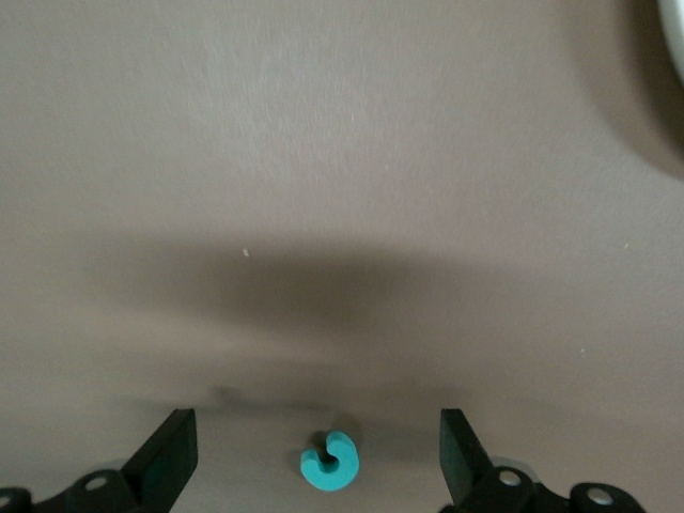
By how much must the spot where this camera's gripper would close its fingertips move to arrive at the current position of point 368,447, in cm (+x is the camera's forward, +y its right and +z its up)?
(2.6, 2.1, -2.4)

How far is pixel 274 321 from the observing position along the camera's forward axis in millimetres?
176

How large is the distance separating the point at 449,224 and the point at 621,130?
3.26 inches

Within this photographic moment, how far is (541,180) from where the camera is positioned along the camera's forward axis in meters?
0.174

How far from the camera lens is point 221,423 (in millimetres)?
182

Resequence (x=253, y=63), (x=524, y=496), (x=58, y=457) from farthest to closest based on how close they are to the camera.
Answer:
(x=58, y=457) > (x=253, y=63) > (x=524, y=496)

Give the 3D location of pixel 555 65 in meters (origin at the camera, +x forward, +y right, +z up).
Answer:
(0.166, 0.085, 0.079)

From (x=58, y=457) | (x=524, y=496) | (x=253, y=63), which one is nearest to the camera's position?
(x=524, y=496)

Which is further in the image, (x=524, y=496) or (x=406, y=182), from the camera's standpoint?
(x=406, y=182)

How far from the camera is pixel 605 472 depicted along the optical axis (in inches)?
8.00

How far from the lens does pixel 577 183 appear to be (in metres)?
0.175

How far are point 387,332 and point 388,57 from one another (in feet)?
0.369

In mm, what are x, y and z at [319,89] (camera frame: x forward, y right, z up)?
(160, -10, 67)

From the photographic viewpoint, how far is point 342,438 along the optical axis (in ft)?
0.601

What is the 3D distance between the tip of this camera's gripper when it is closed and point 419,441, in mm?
57

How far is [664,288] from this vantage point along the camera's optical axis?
18.8 centimetres

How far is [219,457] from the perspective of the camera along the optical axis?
18.5cm

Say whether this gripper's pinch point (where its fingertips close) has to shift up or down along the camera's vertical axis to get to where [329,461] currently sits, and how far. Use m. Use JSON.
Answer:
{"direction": "down", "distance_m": 0.029}

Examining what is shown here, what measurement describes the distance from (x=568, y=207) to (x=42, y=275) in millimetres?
219

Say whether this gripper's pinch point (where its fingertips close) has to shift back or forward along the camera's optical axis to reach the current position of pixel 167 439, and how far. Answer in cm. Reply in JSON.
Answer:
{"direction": "back", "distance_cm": 3.8}

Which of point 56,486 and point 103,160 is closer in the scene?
point 103,160

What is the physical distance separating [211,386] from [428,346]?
0.096m

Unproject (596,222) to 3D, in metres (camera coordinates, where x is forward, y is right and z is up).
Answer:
(0.179, 0.110, 0.017)

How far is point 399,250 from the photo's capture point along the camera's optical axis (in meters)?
0.175

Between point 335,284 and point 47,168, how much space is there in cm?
12.0

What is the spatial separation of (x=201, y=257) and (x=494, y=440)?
0.158 metres

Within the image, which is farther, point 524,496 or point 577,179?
point 577,179
